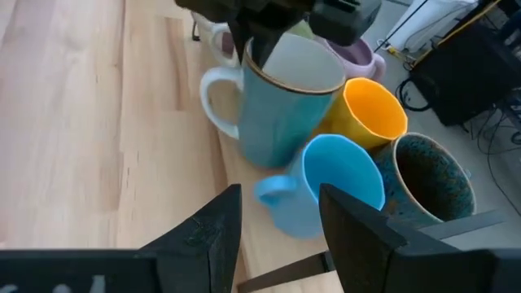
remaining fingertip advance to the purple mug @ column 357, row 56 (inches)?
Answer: In the pointing direction, the distance still to close between the jaws and the purple mug @ column 357, row 56 is 10.7 inches.
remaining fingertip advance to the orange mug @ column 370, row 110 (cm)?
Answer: The fingertips would draw level with the orange mug @ column 370, row 110 after a forward move of 24.0 centimeters.
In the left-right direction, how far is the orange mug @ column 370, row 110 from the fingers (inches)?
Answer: The left/right displacement of the orange mug @ column 370, row 110 relative to the tool tip is 5.3 inches to the right.
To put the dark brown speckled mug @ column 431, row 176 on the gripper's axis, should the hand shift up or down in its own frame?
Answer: In the end effector's frame, pointing straight at the dark brown speckled mug @ column 431, row 176 requires the gripper to move down.
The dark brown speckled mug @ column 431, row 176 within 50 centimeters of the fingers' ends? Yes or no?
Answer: yes
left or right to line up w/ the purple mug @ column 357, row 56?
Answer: To line up with the purple mug @ column 357, row 56, the gripper must shift right.
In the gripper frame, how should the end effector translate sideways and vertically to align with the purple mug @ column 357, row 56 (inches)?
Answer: The alignment correction needed for the purple mug @ column 357, row 56 in gripper coordinates is 4.7 inches to the right and 1.9 inches up.
